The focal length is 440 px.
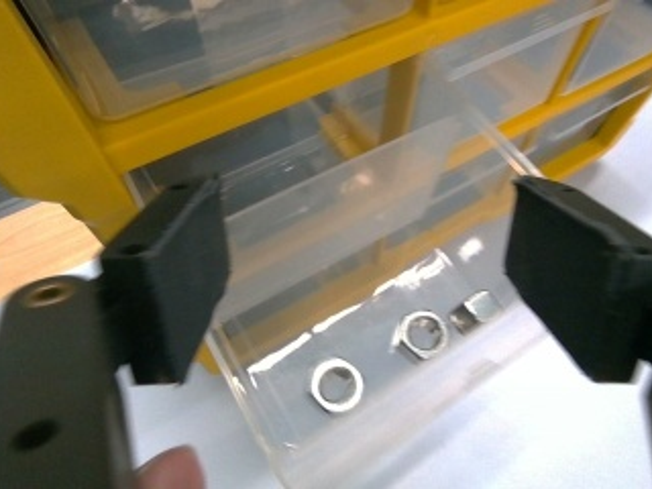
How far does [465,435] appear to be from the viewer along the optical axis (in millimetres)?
285

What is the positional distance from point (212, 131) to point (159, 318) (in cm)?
8.0

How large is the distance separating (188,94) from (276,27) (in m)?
0.034

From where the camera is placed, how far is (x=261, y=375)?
30.2 cm

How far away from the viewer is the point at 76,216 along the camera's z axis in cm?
13.3

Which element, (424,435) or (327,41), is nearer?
(327,41)

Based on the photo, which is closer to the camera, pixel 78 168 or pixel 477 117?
pixel 78 168

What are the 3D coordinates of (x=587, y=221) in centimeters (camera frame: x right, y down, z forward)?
(5.2, -0.5, 8.5)

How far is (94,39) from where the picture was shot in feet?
0.376

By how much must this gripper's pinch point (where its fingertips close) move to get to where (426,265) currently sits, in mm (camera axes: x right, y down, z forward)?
(70, 21, 237)

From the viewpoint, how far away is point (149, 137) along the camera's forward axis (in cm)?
13.3

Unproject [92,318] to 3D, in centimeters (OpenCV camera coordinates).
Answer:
(-3.6, 1.1, 6.9)

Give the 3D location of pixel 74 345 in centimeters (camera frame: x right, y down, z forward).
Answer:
(-3.6, 1.4, 6.4)

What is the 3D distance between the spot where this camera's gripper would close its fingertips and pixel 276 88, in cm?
6.4

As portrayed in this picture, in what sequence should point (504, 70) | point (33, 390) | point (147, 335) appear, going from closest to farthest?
1. point (33, 390)
2. point (147, 335)
3. point (504, 70)

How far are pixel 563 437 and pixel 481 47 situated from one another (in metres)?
0.248

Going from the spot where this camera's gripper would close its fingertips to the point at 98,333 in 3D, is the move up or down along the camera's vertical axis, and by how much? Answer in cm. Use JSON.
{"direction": "down", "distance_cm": 1.8}

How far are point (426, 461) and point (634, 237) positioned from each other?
0.242 meters

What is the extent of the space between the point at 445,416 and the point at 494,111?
0.644 feet

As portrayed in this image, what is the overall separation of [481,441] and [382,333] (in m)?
0.096

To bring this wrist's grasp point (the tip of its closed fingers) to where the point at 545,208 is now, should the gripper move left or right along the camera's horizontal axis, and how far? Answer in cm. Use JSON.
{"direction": "right", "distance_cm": 4.1}

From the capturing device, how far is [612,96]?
0.303 m

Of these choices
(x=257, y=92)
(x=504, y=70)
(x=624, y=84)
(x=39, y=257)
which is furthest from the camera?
(x=39, y=257)

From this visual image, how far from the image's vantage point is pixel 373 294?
333mm

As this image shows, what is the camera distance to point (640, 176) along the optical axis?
0.399m

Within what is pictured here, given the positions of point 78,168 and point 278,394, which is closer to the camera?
point 78,168

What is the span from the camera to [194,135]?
0.459 ft
